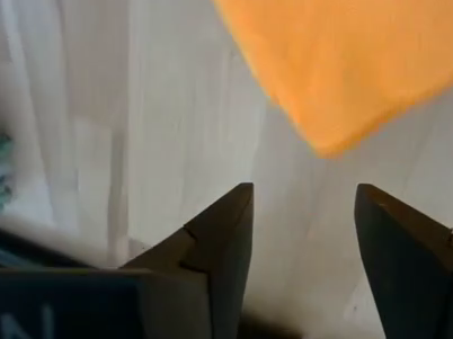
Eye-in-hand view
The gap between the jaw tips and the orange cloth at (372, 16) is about 10.7 centimetres.
